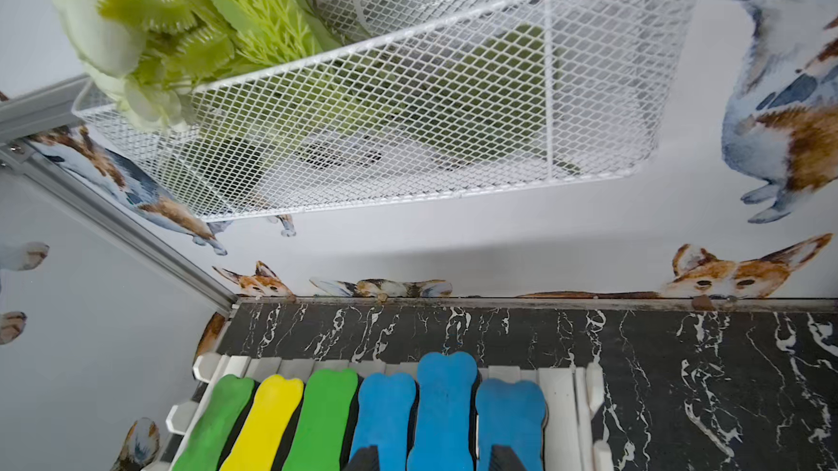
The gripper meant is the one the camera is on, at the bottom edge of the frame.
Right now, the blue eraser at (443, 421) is 9.0 cm from the gripper tips.
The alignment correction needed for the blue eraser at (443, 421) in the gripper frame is 0.4 cm right and 6.1 cm down.
